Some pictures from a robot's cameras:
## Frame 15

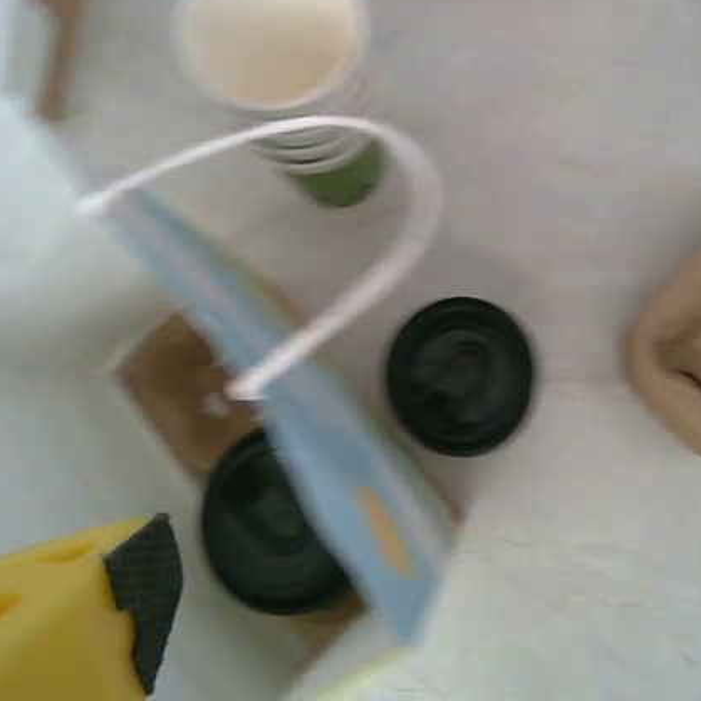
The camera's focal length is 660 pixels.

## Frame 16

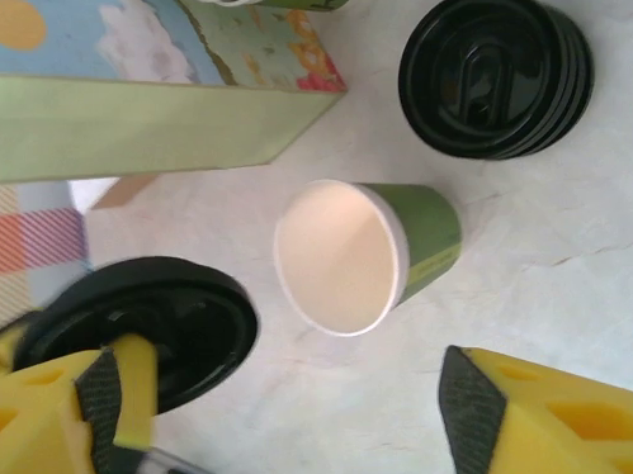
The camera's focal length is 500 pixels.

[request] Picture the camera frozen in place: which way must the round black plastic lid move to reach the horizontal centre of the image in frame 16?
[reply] Right
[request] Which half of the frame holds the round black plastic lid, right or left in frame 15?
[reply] Right
